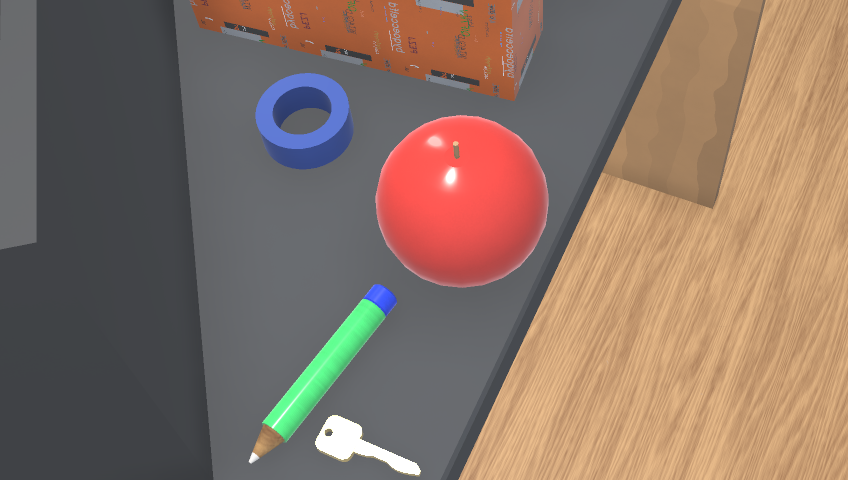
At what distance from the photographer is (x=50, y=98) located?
0.391m

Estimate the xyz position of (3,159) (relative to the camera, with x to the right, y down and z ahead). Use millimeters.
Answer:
(-132, -25, 363)

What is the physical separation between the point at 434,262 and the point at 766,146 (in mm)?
1000

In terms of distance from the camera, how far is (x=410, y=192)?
20.63 inches

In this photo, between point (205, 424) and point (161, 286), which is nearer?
point (161, 286)

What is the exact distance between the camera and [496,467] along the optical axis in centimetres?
124.9

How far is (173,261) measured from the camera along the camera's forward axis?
0.542m

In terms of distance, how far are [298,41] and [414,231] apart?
0.596 feet

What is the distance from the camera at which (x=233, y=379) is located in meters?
0.561

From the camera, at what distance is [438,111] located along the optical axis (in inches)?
24.91

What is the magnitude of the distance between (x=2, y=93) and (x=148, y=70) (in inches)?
7.81

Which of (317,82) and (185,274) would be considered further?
(317,82)

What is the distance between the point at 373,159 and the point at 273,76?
84mm

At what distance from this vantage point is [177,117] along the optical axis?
62.8 centimetres

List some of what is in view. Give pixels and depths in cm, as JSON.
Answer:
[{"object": "marker", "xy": [324, 370], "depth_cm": 54.4}, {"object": "key", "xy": [353, 443], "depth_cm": 53.5}]

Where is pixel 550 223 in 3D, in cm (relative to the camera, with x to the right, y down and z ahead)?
(6.5, -0.8, 59.0)

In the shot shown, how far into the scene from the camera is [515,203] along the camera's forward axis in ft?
1.715

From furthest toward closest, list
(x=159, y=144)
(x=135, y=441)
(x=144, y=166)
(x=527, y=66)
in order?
(x=527, y=66), (x=159, y=144), (x=144, y=166), (x=135, y=441)
